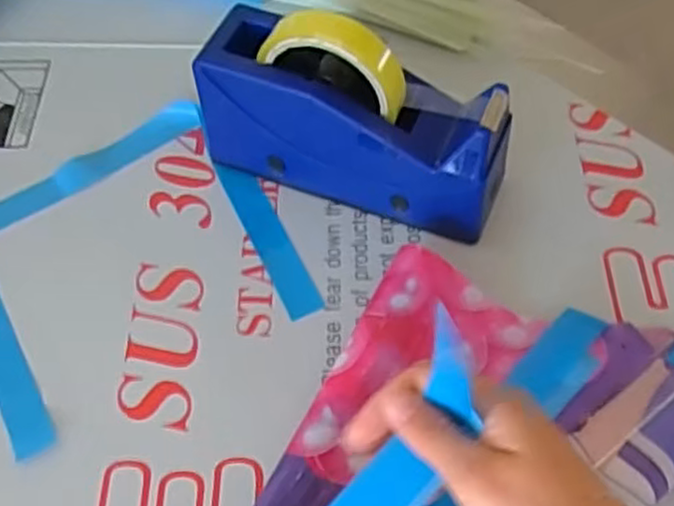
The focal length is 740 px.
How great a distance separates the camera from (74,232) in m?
0.531

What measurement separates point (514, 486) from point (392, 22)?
0.446 meters

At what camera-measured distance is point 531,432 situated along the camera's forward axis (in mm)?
277

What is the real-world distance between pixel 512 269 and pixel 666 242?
10.8 centimetres

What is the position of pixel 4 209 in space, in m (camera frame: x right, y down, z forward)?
(-0.238, -0.031, 0.545)

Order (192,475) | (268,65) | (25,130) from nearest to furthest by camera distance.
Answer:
(192,475)
(268,65)
(25,130)

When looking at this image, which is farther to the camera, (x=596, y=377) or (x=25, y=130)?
(x=25, y=130)

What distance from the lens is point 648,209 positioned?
51.6 centimetres

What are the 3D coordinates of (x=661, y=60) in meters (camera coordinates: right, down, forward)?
(0.611, -0.362, 1.373)

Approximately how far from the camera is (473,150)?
0.438 m

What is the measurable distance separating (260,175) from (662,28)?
1135 millimetres

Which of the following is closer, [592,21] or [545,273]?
[545,273]

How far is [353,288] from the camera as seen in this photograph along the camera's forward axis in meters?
0.493

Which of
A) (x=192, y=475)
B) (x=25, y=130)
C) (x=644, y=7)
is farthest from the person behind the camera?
(x=644, y=7)

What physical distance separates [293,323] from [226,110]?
0.148 m

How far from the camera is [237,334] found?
478 mm

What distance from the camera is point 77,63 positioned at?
2.041 feet

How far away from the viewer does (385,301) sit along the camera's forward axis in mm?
455

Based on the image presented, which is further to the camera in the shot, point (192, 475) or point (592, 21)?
point (592, 21)

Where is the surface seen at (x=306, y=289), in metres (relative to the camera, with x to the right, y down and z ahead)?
(-0.020, 0.024, 0.493)

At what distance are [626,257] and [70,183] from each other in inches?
15.78

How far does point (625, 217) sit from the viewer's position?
0.516 meters

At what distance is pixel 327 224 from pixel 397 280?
87 millimetres
